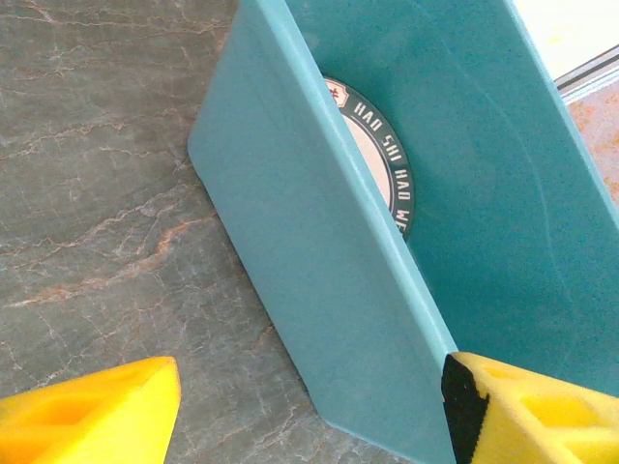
| depth at the surface at [201, 333] | 28.3 cm. |
| measured distance the surface at [201, 333] to the surface at [201, 353] | 1.5 cm. |
| depth order the surface at [429, 200] vs the surface at [199, 199] - farther | The surface at [429, 200]. |
| point-to-point distance the surface at [199, 199]–the surface at [196, 183] | 1.4 cm. |
| depth reading for the surface at [224, 413] | 27.7 cm. |
| the surface at [299, 414] range from camera | 30.6 cm. |
| the surface at [201, 353] depth estimate | 27.9 cm. |
